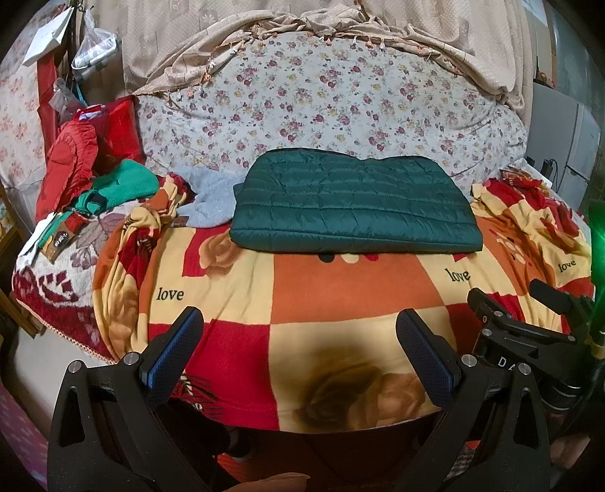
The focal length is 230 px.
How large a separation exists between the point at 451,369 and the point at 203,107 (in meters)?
0.819

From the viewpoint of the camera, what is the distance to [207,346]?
0.262 metres

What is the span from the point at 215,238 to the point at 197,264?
78mm

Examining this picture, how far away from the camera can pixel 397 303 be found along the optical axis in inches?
12.09

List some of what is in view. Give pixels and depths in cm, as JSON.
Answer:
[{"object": "green quilted jacket", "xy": [352, 204], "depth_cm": 35.8}, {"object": "pale blue cloth", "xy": [212, 197], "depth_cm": 55.9}, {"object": "floral quilt", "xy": [321, 98], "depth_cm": 58.0}, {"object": "checked blanket", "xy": [340, 303], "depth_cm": 31.4}]

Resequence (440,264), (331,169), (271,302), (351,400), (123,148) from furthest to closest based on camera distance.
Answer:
(123,148) > (331,169) > (440,264) > (271,302) > (351,400)

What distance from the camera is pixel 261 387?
0.249 meters

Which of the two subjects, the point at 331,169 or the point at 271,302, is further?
the point at 331,169

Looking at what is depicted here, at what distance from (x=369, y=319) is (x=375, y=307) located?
2.2 cm

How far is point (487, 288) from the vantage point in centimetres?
30.3

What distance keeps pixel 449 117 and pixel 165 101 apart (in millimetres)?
979

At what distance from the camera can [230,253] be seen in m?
0.386

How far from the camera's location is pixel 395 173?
1.519 feet

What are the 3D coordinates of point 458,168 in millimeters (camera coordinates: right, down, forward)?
(517, -258, 596)

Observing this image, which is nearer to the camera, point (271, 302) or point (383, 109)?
point (271, 302)

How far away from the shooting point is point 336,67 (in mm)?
544

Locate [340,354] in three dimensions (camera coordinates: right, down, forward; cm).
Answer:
(5.1, 13.2, 26.5)

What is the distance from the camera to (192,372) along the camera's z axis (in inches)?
9.78
